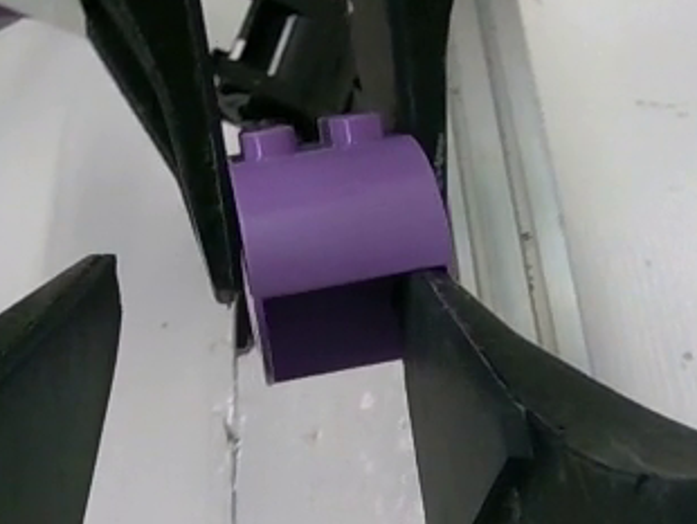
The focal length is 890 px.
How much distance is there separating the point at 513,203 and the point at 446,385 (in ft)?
1.356

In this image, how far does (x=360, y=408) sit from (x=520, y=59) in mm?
234

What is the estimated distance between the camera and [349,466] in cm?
49.9

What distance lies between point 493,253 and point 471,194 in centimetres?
4.2

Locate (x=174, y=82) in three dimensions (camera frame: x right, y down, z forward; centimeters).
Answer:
(-3.0, -3.1, 15.0)

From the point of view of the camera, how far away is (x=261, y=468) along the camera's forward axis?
52.9 cm

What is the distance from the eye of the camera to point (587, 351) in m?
0.461

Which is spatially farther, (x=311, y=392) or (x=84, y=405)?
(x=311, y=392)

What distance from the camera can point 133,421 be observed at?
1.932ft

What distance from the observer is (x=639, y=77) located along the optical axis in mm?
502

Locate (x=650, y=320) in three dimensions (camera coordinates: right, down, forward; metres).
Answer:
(0.148, 0.028, 0.450)

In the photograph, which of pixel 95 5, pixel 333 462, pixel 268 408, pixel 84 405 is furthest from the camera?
pixel 268 408

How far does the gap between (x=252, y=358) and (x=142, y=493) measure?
109 mm

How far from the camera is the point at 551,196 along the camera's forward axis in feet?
1.649

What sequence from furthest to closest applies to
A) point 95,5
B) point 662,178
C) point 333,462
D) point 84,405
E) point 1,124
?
1. point 1,124
2. point 333,462
3. point 662,178
4. point 95,5
5. point 84,405

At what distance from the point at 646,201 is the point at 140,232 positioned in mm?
358

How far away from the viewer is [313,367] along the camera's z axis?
15.1 centimetres

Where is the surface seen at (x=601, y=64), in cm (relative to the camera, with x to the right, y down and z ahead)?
(14.8, -11.6, 51.7)

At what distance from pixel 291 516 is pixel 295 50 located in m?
0.256

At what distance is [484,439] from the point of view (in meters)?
0.089

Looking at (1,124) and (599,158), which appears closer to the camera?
(599,158)

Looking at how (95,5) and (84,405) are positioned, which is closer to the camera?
(84,405)

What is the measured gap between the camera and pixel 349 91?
0.466 m
